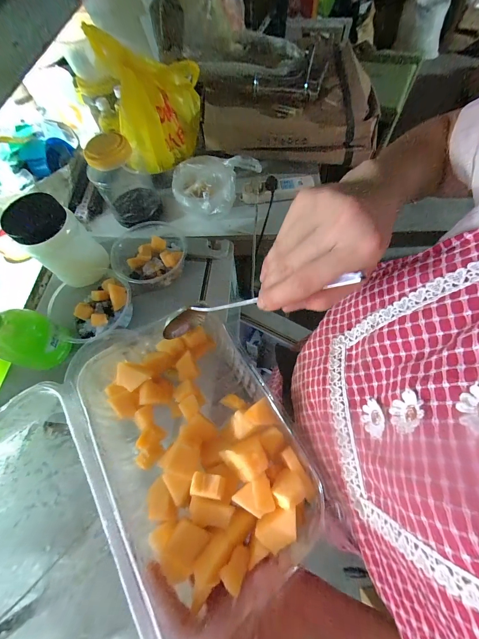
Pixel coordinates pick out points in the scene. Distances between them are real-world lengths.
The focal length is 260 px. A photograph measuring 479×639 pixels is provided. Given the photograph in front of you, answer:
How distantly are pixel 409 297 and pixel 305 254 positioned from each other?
0.093 meters

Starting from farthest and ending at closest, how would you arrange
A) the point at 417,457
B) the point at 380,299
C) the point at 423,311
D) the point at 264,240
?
the point at 264,240, the point at 380,299, the point at 423,311, the point at 417,457

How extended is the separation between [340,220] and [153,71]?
26.35 inches

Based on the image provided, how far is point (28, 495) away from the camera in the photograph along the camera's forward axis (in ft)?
0.783

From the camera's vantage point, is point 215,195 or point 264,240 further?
point 264,240

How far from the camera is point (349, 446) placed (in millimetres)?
217

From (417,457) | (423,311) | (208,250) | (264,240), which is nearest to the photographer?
(417,457)

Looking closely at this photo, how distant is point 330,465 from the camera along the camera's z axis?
24.0 cm

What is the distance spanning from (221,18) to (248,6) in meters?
0.323

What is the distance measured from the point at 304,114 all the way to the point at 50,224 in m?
0.670

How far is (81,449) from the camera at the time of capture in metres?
0.239

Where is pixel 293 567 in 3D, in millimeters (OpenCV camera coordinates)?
(41, 186, 193)

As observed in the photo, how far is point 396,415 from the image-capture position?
6.88 inches

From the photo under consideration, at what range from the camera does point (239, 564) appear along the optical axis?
21.9cm

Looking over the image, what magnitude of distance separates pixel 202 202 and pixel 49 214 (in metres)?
0.298

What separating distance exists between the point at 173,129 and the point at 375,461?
79.7 cm

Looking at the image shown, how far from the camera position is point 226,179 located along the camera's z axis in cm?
58.8

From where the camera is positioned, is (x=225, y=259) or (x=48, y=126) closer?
(x=225, y=259)

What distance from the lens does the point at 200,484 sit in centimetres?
23.3

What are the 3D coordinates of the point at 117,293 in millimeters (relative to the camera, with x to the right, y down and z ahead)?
(-210, -45, 442)

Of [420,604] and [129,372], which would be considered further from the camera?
[129,372]

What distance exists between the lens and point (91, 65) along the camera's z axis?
2.298 feet

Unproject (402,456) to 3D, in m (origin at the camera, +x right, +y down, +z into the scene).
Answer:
(0.107, 0.090, 0.169)
